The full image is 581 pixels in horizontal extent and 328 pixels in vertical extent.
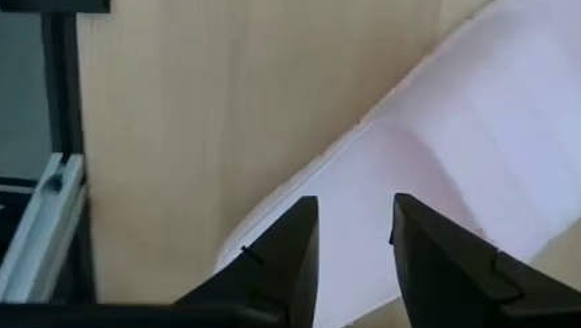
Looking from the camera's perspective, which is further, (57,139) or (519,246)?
(57,139)

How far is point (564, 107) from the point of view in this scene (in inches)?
6.34

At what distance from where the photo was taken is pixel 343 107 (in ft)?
0.753

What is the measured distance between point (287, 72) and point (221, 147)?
57mm

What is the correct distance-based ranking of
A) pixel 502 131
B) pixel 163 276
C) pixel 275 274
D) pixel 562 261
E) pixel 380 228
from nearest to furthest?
pixel 275 274 < pixel 502 131 < pixel 380 228 < pixel 562 261 < pixel 163 276

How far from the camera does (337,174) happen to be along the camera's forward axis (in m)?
0.210

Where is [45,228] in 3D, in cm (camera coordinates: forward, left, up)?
(24.9, 13.5, -3.5)

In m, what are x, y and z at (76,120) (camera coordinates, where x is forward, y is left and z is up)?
(0.257, 0.124, 0.025)

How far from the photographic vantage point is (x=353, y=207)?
20.4 cm

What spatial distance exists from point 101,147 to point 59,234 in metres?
0.053

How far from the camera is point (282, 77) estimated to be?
0.230 meters

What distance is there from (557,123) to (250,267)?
0.147 metres

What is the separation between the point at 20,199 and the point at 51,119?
0.233 metres

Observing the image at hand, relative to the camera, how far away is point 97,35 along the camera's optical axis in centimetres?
23.7

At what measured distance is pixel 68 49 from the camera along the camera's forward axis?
9.55 inches

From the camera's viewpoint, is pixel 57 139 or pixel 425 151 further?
pixel 57 139

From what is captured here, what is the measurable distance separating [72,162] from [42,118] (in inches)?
36.75

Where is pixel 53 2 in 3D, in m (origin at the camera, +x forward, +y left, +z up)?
(0.226, 0.123, 0.084)

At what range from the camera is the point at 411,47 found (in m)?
0.214

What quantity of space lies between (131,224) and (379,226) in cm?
15.5

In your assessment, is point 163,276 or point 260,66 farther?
point 163,276

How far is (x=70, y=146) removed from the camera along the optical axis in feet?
0.868

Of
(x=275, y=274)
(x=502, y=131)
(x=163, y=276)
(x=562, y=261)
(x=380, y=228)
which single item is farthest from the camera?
(x=163, y=276)
